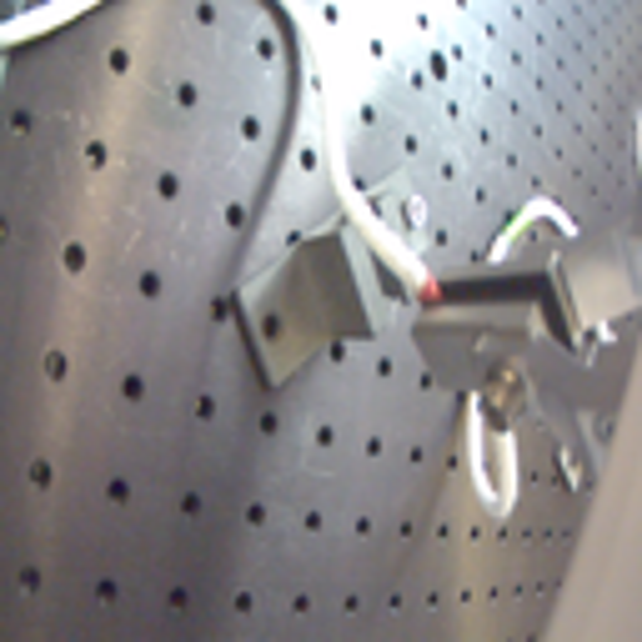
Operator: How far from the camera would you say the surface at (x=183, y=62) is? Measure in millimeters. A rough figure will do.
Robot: 162 mm.
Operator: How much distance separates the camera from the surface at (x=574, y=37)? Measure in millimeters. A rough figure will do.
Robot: 318 mm.
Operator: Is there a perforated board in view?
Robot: Yes.
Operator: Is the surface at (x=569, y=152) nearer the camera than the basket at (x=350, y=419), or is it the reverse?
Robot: Not in the image.
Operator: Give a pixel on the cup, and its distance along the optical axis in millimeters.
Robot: Not in the image.
